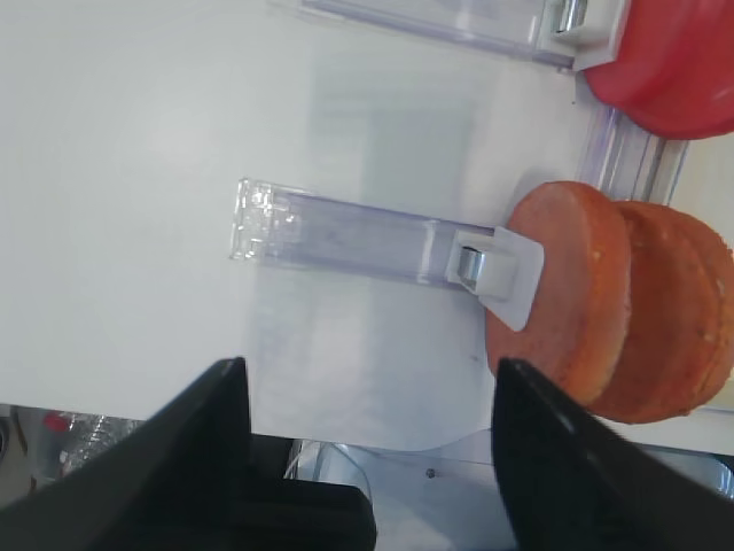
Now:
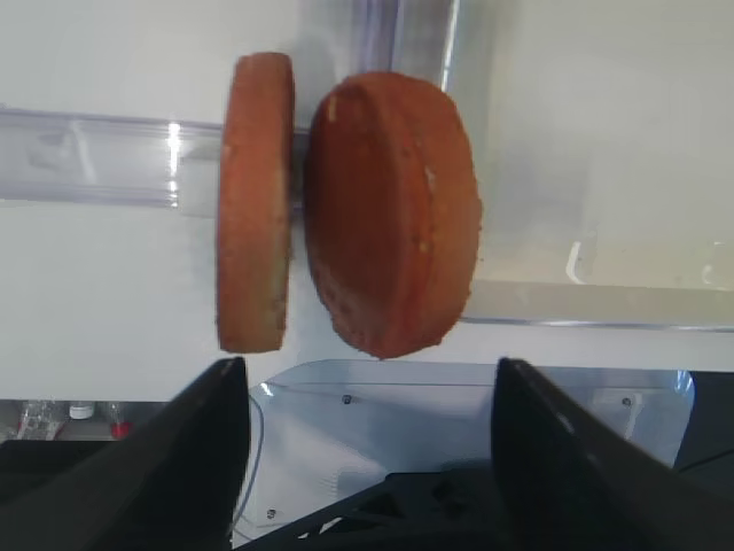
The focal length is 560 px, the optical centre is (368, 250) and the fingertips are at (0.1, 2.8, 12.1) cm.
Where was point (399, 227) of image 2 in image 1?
[679, 321]
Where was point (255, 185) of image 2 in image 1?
[615, 281]
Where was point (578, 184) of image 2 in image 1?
out of view
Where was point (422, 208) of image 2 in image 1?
[710, 308]
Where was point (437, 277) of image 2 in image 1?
[719, 360]
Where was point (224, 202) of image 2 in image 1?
[591, 291]
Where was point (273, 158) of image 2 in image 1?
[625, 263]
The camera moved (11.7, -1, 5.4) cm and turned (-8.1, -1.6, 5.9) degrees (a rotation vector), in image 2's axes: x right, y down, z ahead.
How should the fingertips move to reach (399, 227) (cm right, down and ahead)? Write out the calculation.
Same point in image 1: (679, 321)
Lens distortion: small
Corrected for the turn = (679, 321) rotated by (8.1, 1.6, -5.9) degrees = (700, 209)
Disparity in x = 700 − 399 = 301 px
Pixels from centre = 700 − 368 = 332 px
Depth = (focal length × move right − pixels from centre × move ahead) / disparity = (560 × 11.7 − 332 × 5.4) / 301 = (6552 − 1792.8) / 301 = 4759.2 / 301 = 15.8 cm
Right of the camera = (x − centre x) × depth / focal length = (399 − 368) × 15.8 / 560 = 0.9 cm
Down from the camera = (y − centre y) × depth / focal length = (227 − 250) × 15.8 / 560 = -0.6 cm
Offset = (right, down, depth) − fingertips = (0.9, -0.6, 15.8) − (0.1, 2.8, 12.1) = (0.8, -3.4, 3.7) cm
Would closing now pinch that exact spot? no
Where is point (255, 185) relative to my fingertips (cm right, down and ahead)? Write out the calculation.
Same point in image 1: (615, 281)
Lens distortion: small
Corrected for the turn = (615, 281) rotated by (8.1, 1.6, -5.9) degrees = (633, 175)
Disparity in x = 633 − 255 = 378 px
Pixels from centre = 633 − 368 = 265 px
Depth = (focal length × move right − pixels from centre × move ahead) / disparity = (560 × 11.7 − 265 × 5.4) / 378 = (6552 − 1431) / 378 = 5121 / 378 = 13.5 cm
Right of the camera = (x − centre x) × depth / focal length = (255 − 368) × 13.5 / 560 = -2.7 cm
Down from the camera = (y − centre y) × depth / focal length = (185 − 250) × 13.5 / 560 = -1.6 cm
Offset = (right, down, depth) − fingertips = (-2.7, -1.6, 13.5) − (0.1, 2.8, 12.1) = (-2.8, -4.4, 1.4) cm
Would closing now pinch that exact spot? no
